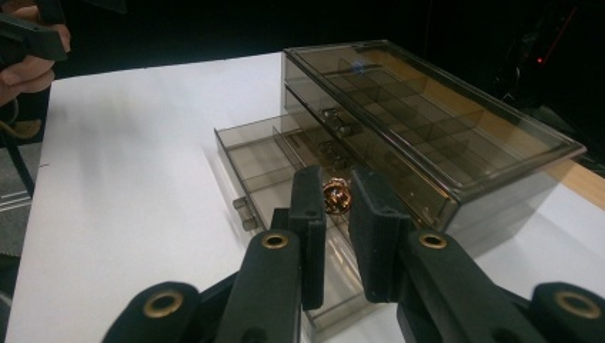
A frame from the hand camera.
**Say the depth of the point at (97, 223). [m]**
0.269 metres

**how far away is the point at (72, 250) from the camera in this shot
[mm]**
247 millimetres

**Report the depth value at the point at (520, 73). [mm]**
1764 millimetres

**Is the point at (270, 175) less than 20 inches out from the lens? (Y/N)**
Y

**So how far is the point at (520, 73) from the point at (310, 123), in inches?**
78.0 inches

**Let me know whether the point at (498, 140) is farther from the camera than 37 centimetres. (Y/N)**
N

